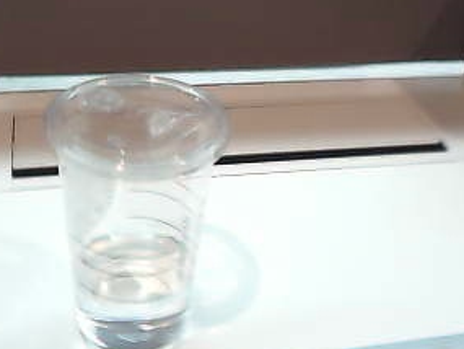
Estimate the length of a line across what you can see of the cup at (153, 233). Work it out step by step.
True size: about 16.2 cm
Edges: (128, 76), (172, 346)
Apparent size = sqrt((172 - 128)^2 + (346 - 76)^2) = 274 px
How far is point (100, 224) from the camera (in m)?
0.370
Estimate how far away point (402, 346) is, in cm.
41.7
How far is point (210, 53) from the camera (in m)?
0.704
